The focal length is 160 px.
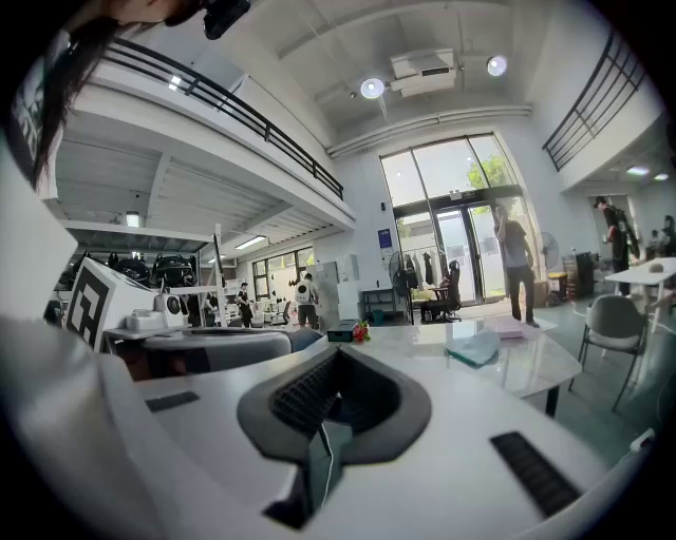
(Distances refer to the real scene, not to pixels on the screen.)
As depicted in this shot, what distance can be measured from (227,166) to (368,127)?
160.78 inches

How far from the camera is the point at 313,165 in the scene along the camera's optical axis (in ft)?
9.952

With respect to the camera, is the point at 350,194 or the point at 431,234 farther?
the point at 350,194

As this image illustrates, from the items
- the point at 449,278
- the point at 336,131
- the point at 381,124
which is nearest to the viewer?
the point at 449,278

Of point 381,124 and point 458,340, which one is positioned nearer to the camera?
point 458,340

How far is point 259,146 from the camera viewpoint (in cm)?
152.1

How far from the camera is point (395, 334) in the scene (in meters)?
0.842

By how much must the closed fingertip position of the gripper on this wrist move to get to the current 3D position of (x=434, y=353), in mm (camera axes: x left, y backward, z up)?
(-404, -445, -316)

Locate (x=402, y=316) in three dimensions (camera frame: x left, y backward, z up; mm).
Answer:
(-1429, -3312, -1155)

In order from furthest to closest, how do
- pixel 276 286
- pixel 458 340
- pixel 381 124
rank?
pixel 276 286 > pixel 381 124 > pixel 458 340

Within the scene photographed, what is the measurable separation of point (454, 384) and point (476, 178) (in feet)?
15.416

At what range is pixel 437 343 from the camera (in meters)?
0.629

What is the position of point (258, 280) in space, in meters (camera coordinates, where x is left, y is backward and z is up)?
(3.126, -5.789, -0.577)

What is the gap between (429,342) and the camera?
66.3 centimetres

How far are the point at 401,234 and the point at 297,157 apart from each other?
9.769ft

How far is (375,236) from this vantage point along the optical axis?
3803 millimetres

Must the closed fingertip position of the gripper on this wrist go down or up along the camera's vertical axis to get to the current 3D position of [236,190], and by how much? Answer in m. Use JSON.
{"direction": "up", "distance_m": 1.208}

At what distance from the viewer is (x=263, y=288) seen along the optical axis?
5.643 metres

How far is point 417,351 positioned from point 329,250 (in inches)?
152.88

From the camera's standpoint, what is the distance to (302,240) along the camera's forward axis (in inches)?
183.30

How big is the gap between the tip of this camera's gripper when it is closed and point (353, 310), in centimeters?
352.7

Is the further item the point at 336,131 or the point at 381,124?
the point at 336,131

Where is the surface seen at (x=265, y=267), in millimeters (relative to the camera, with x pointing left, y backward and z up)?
(2724, -5630, -81)

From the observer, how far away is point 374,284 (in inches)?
147.51

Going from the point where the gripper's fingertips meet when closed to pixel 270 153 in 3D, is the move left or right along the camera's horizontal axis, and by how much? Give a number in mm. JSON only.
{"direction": "left", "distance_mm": 857}

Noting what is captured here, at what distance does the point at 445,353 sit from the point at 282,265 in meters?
5.353

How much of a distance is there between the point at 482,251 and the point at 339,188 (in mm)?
3929
